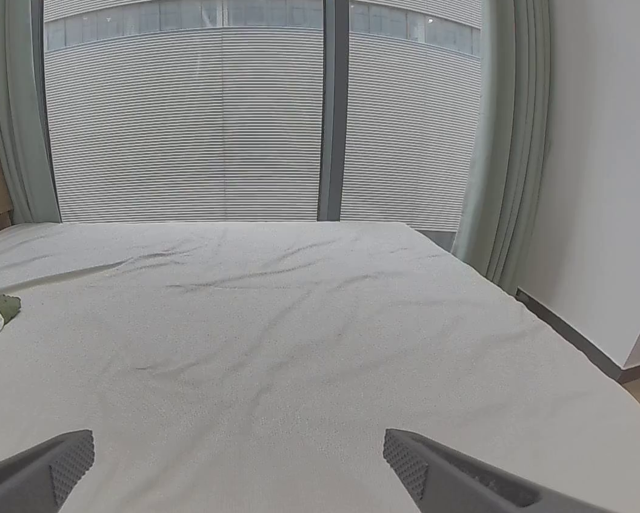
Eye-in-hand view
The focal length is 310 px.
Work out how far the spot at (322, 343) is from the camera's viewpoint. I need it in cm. I'd estimate 57.3 cm.
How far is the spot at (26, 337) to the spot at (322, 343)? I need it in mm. Roughly 595 mm in a straight line.
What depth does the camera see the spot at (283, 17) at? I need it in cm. Around 126.3 cm.
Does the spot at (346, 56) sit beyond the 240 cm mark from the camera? no
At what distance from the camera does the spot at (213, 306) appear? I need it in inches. Roughly 25.3 in from the viewpoint.
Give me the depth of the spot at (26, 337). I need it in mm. 432 mm, roughly.
